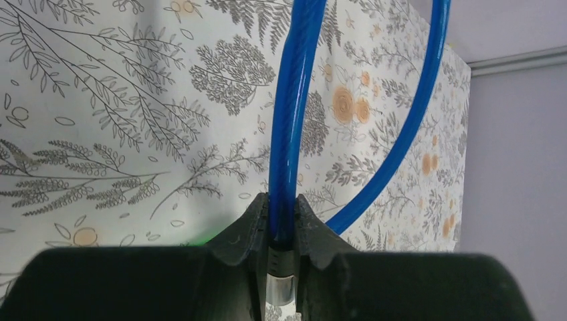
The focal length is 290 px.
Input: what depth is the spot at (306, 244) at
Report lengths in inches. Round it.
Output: 3 in
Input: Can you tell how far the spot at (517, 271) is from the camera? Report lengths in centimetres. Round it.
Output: 61 cm
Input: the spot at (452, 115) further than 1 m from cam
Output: nope
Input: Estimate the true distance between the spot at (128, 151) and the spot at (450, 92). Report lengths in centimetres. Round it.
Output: 60 cm
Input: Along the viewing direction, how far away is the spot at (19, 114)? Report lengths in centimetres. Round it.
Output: 13 cm
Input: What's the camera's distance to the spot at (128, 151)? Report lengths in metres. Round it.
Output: 0.17 m
